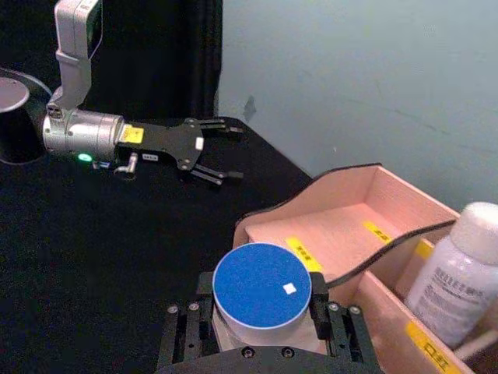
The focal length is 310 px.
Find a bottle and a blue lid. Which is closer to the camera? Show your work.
Bottle: pixel (454, 290), depth ≈ 19.9 cm
Blue lid: pixel (261, 284), depth ≈ 14.4 cm
Comparison: 14.4 < 19.9
Answer: blue lid
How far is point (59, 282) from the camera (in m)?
0.341
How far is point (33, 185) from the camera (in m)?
0.495
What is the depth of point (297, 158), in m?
0.674
